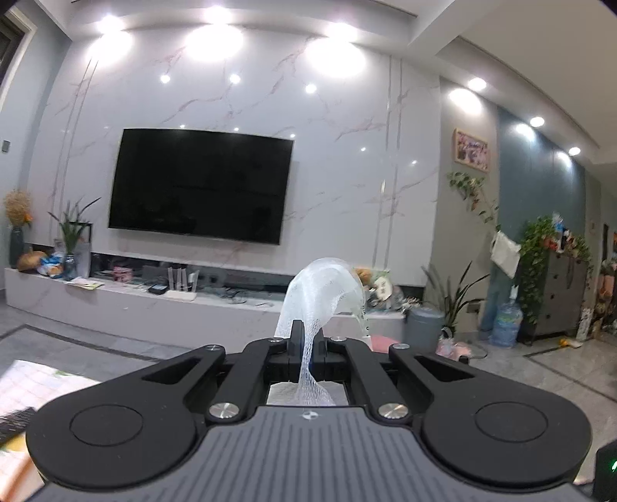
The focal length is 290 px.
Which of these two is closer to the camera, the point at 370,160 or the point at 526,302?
the point at 370,160

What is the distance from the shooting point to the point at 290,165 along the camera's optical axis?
188.6 cm

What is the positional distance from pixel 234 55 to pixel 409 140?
1499 millimetres

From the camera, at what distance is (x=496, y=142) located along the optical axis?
2204 millimetres

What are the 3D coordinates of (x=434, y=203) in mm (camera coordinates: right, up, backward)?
(1002, 444, -2123)

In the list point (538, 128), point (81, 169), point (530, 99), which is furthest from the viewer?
point (538, 128)

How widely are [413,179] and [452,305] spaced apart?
101.6 cm

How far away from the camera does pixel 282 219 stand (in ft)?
5.99

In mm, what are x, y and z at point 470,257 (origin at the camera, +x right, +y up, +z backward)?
(1407, 15, -2247)

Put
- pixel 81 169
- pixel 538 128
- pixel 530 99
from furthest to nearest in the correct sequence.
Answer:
pixel 538 128 → pixel 530 99 → pixel 81 169

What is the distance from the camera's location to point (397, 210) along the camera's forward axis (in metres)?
2.07

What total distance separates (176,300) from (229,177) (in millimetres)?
829

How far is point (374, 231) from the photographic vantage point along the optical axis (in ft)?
6.73

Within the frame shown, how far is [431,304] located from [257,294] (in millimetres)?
1379

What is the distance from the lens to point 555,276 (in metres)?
2.12

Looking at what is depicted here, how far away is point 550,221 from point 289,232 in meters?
2.65

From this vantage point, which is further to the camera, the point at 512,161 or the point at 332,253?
the point at 512,161

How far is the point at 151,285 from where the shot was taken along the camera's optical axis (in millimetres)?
1732

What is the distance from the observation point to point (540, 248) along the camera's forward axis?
7.039ft

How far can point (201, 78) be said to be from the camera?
1.69 meters

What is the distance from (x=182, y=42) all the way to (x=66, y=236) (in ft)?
5.52

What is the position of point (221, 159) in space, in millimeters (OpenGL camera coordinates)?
(-558, 630, -1702)
